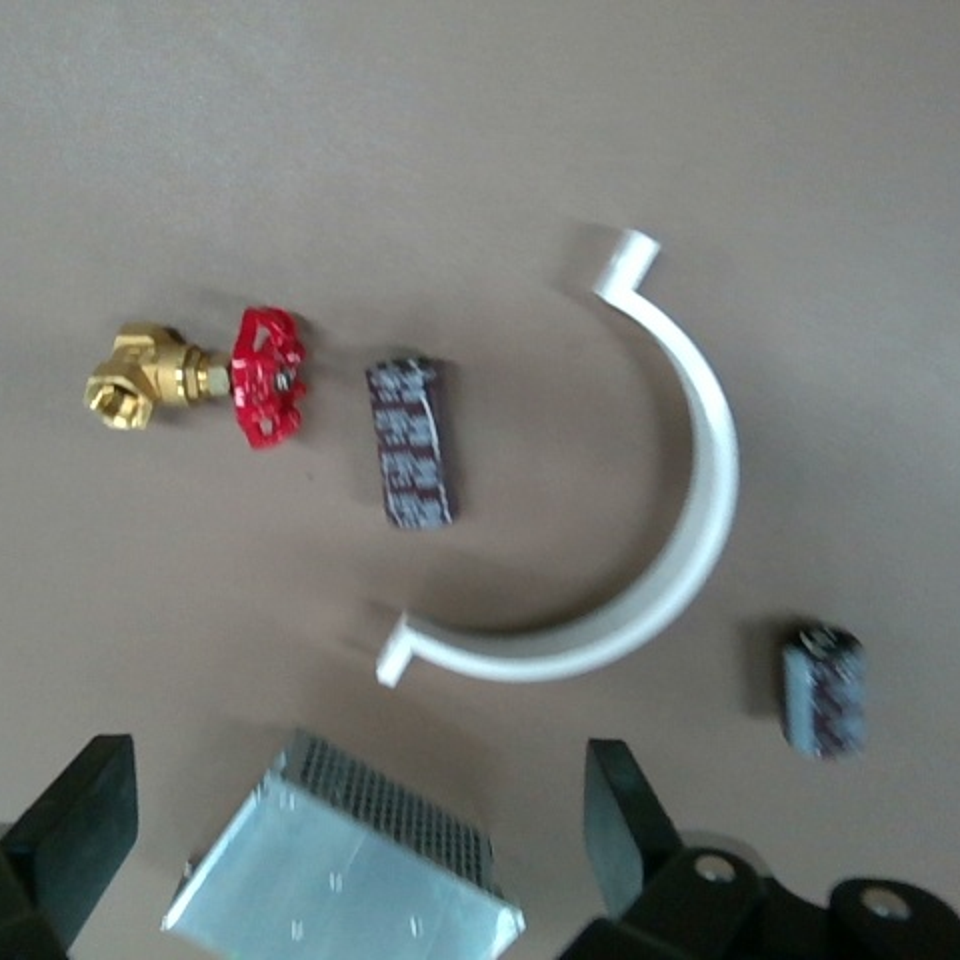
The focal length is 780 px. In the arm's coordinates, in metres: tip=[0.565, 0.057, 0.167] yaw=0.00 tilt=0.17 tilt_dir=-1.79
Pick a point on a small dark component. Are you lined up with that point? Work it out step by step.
Small dark component: pixel (405, 389)
Spot straight below the gripper: (398, 537)
Gap right in the picture ≈ 0.005 m
Gap up in the picture ≈ 0.065 m
Picture right, in the arm's axes = (cos(yaw), sin(yaw)) = (cos(0.00), sin(0.00)) = (1.000, 0.000)
Picture up, in the arm's axes = (-sin(yaw), cos(yaw)) = (0.000, 1.000)
Move = gap right * picture right + gap up * picture up = 0.005 * (1.000, 0.000) + 0.065 * (0.000, 1.000) = (0.005, 0.065) m
Target = tip + move = (0.565, 0.057) + (0.005, 0.065) = (0.570, 0.122) m
Length of the move = sqrt(0.005^2 + 0.065^2) = 0.065 m
Lined up (within 0.02 m)? 0.065 >= 0.02, so no
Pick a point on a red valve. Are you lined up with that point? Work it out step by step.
Red valve: pixel (267, 351)
Spot straight below the gripper: (398, 537)
Gap right in the picture ≈ -0.042 m
Gap up in the picture ≈ 0.080 m
Picture right, in the arm's axes = (cos(yaw), sin(yaw)) = (cos(0.00), sin(0.00)) = (1.000, 0.000)
Picture up, in the arm's axes = (-sin(yaw), cos(yaw)) = (0.000, 1.000)
Move = gap right * picture right + gap up * picture up = -0.042 * (1.000, 0.000) + 0.080 * (0.000, 1.000) = (-0.042, 0.080) m
Target = tip + move = (0.565, 0.057) + (-0.042, 0.080) = (0.523, 0.137) m
Length of the move = sqrt((-0.042)^2 + 0.080^2) = 0.090 m
Lined up (within 0.02 m)? 0.090 >= 0.02, so no
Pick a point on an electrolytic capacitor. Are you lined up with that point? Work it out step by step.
Electrolytic capacitor: pixel (823, 655)
Spot straight below the gripper: (398, 537)
Gap right in the picture ≈ 0.170 m
Gap up in the picture ≈ -0.045 m
Picture right, in the arm's axes = (cos(yaw), sin(yaw)) = (cos(0.00), sin(0.00)) = (1.000, 0.000)
Picture up, in the arm's axes = (-sin(yaw), cos(yaw)) = (0.000, 1.000)
Move = gap right * picture right + gap up * picture up = 0.170 * (1.000, 0.000) + (-0.045) * (0.000, 1.000) = (0.170, -0.045) m
Target = tip + move = (0.565, 0.057) + (0.170, -0.045) = (0.735, 0.012) m
Length of the move = sqrt(0.170^2 + (-0.045)^2) = 0.176 m
Lined up (within 0.02 m)? 0.176 >= 0.02, so no
